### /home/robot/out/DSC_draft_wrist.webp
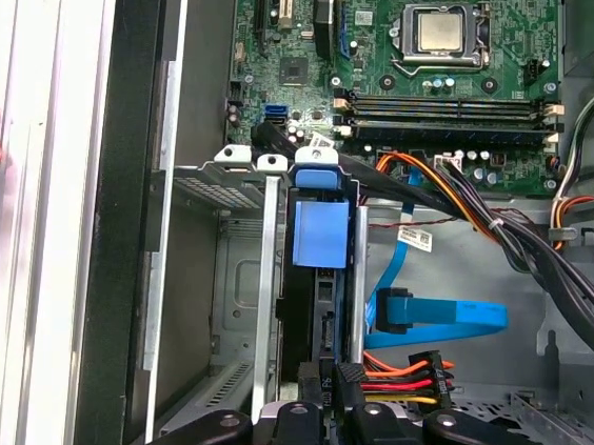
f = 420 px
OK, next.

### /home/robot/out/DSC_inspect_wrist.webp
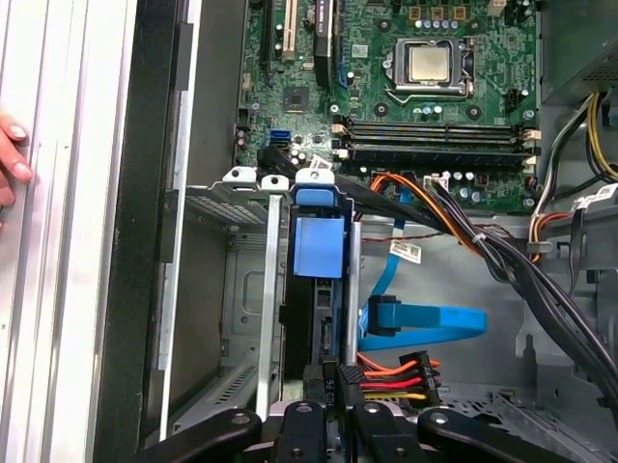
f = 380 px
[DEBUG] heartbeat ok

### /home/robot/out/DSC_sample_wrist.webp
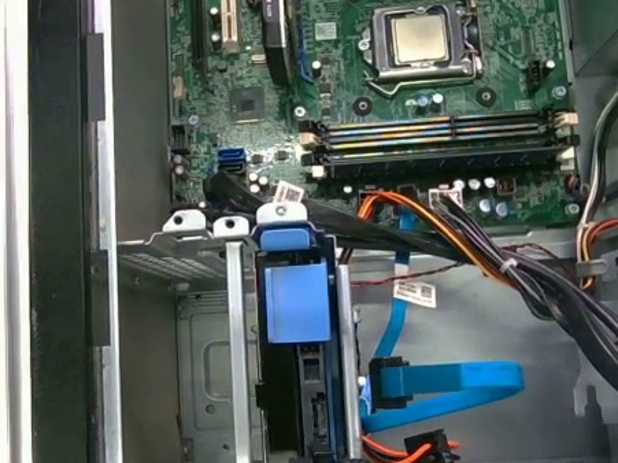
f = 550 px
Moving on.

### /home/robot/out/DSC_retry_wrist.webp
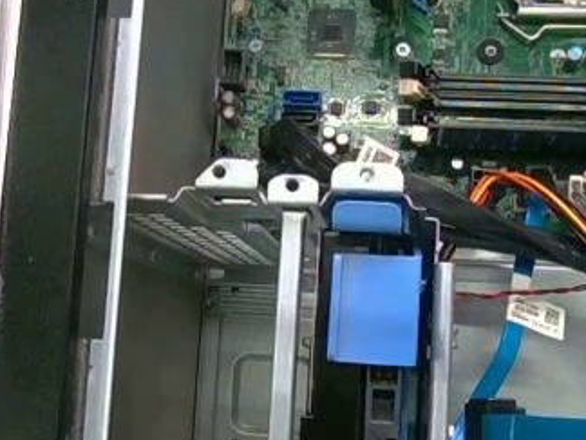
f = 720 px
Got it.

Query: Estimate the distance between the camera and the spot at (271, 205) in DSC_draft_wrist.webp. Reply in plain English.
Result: 17.3 centimetres, roughly.
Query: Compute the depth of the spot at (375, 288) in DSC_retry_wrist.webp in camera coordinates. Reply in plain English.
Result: It's roughly 17.0 centimetres from the lens.
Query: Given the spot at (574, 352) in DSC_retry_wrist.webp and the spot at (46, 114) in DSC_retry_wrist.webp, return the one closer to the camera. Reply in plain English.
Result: The spot at (46, 114) in DSC_retry_wrist.webp, by the look of it.
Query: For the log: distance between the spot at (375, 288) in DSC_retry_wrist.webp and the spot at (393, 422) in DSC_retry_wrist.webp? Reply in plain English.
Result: Looks like 3.3 centimetres.
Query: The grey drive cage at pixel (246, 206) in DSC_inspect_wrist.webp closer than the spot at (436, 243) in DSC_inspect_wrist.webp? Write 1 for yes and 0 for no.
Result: 1
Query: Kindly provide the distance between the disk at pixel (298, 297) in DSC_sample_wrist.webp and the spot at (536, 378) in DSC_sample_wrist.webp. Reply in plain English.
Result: Just about 21.5 centimetres.
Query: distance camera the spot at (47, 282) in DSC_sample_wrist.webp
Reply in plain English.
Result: Estimated at 17.1 centimetres.
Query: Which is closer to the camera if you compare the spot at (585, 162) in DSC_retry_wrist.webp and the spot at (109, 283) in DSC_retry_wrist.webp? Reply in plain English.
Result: the spot at (109, 283) in DSC_retry_wrist.webp
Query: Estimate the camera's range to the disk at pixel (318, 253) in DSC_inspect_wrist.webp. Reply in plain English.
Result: 17.0 centimetres from the camera.
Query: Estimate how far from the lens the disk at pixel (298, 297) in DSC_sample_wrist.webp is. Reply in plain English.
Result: I'd estimate 18.5 centimetres.
